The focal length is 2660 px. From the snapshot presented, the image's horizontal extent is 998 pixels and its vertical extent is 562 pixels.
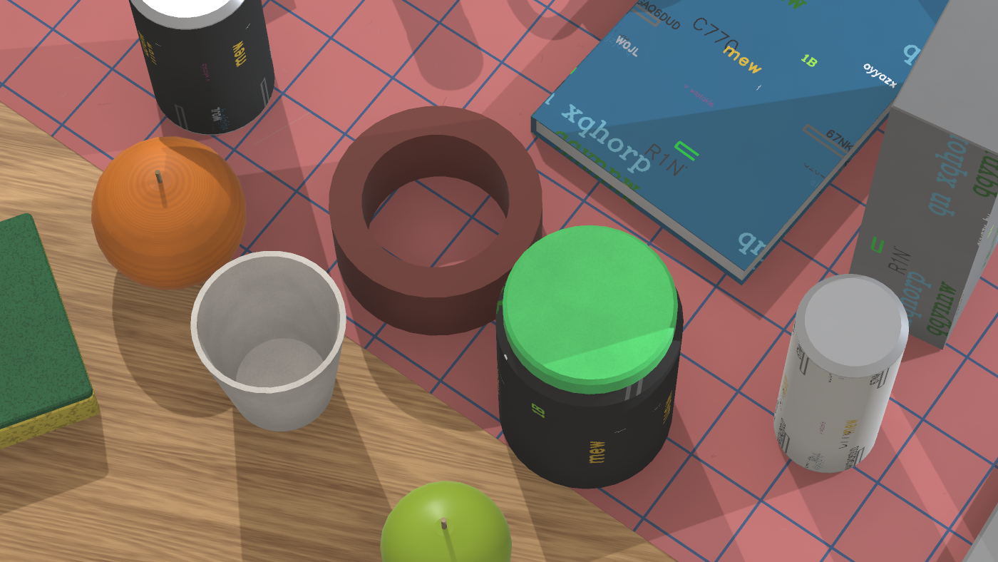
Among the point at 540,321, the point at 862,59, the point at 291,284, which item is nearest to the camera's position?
the point at 540,321

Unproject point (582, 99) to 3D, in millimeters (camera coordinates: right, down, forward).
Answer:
(45, -97, 1423)

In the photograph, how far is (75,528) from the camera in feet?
4.416

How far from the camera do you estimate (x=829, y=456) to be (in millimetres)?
1326

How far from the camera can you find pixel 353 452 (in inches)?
53.59

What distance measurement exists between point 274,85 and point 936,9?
362 mm

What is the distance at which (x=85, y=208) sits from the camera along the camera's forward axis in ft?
4.663

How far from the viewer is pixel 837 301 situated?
49.04 inches

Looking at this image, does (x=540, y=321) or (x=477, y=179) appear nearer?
(x=540, y=321)

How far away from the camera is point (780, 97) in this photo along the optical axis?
142.2 centimetres

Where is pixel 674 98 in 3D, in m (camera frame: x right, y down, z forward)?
(0.094, -0.097, 1.422)

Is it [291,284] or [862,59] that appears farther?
[862,59]

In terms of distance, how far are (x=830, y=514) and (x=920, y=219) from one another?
167mm

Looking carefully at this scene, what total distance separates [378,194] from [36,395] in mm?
208

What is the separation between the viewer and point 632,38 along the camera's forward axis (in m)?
1.438

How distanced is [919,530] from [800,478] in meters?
0.065

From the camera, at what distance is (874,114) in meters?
1.417
